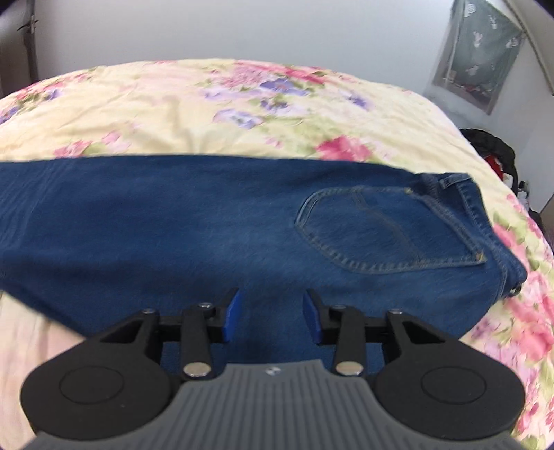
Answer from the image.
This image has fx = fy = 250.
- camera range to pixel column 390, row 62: 58.2 inches
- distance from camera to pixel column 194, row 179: 10.5 inches
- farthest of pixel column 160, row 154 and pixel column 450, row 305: pixel column 160, row 154
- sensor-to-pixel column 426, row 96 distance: 65.3 inches
